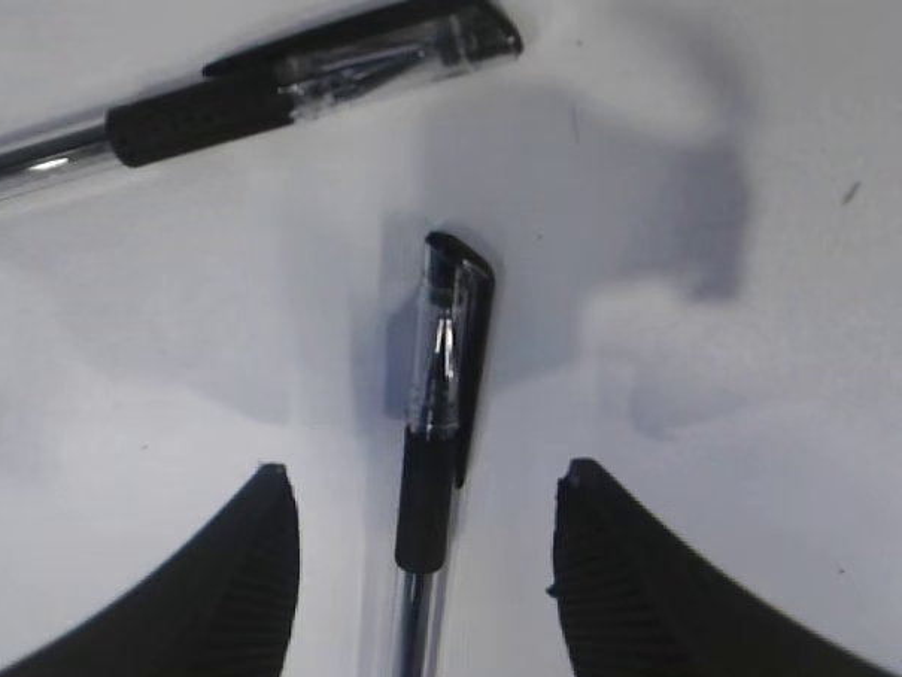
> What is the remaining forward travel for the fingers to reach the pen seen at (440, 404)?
Roughly 2 centimeters.
